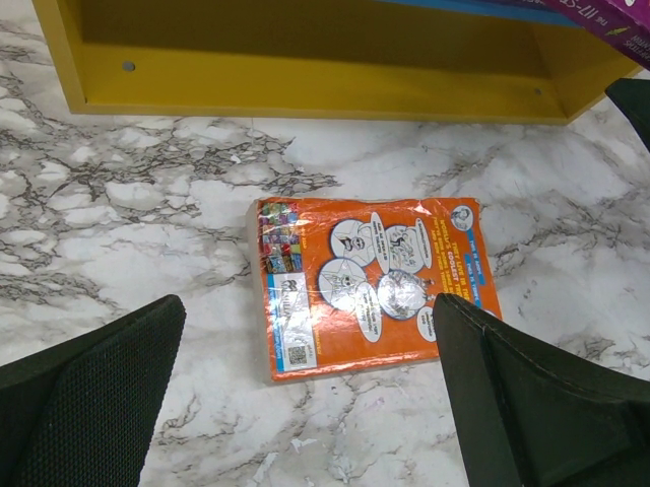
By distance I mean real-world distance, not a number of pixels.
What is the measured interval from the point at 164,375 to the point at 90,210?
0.227m

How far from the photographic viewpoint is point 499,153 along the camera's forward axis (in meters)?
0.460

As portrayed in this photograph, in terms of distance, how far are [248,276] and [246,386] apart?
0.079m

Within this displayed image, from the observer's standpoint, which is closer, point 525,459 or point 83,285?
point 525,459

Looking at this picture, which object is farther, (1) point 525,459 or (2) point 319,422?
(2) point 319,422

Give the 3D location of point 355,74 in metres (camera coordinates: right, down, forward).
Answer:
(0.030, -0.161, 0.420)

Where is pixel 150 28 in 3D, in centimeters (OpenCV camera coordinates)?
(-14.5, -17.8, 36.7)

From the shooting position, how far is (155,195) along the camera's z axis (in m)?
0.332

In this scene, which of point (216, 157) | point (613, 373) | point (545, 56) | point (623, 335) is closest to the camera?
point (613, 373)

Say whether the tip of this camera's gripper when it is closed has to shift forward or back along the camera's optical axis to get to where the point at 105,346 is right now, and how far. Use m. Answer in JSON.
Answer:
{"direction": "back", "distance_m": 0.052}

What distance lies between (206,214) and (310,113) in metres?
0.133

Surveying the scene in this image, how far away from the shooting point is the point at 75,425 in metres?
0.084

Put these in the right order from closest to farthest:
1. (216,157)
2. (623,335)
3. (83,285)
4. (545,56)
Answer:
(83,285) → (216,157) → (623,335) → (545,56)

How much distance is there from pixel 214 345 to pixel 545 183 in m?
0.377

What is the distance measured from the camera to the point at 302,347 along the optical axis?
30.1cm

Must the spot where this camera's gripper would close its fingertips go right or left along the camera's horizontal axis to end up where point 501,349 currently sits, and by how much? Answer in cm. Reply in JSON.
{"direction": "right", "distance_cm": 4.4}

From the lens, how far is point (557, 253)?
0.438 meters

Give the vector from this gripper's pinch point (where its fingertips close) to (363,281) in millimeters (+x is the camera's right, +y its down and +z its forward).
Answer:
(34, 8, 182)

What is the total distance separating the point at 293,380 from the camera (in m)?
0.315

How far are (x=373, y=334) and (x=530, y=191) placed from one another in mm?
255

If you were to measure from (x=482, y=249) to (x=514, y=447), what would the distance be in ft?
1.007

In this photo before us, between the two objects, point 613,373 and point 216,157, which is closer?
point 613,373

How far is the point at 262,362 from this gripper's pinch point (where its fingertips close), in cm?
18.0

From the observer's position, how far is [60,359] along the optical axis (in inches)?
3.47

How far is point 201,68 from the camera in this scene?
36.9 cm

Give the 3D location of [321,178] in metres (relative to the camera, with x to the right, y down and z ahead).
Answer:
(-0.003, -0.057, 0.383)

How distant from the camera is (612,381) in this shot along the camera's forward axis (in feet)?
0.245
